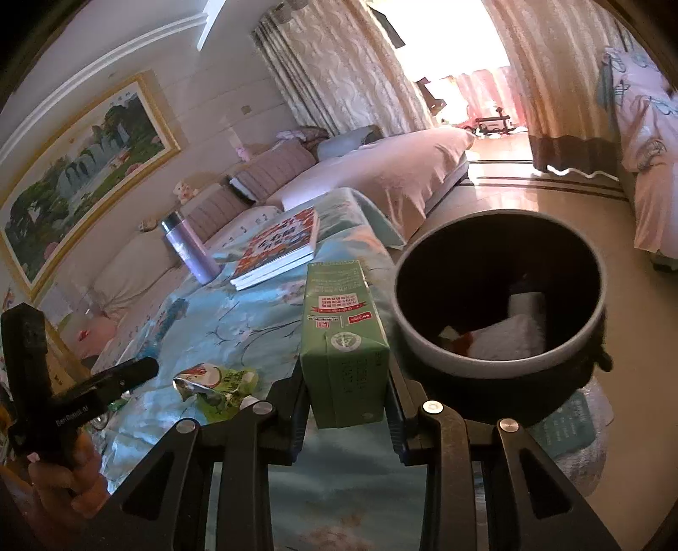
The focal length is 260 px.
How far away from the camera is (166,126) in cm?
148.4

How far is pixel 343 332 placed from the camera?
3.76 inches

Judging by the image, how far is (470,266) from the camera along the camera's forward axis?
0.832 ft

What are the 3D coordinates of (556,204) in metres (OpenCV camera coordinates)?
(0.990, -0.400, 0.865)

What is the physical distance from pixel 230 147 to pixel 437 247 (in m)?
2.330

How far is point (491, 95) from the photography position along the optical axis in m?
1.819

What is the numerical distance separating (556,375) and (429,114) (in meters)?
1.978

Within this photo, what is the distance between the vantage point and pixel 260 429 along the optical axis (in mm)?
69

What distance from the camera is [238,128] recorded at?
190.5 cm

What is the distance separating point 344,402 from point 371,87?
2.148 meters

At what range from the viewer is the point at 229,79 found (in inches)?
66.63

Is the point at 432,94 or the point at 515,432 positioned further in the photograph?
the point at 432,94

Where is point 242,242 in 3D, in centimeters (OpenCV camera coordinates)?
(-26.1, -12.4, 63.2)

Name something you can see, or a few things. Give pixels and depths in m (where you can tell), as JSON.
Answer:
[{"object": "crumpled green snack wrapper", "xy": [218, 382]}, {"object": "green drink carton", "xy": [343, 335], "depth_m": 0.094}, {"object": "bin", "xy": [428, 343], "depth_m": 0.155}, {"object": "printed plastic bag", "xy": [568, 420]}]

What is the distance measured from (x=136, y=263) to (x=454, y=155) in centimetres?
221.6

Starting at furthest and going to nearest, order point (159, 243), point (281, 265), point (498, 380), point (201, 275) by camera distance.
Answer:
1. point (159, 243)
2. point (201, 275)
3. point (281, 265)
4. point (498, 380)

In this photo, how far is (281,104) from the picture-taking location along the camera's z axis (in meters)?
2.083

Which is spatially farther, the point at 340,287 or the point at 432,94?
the point at 432,94
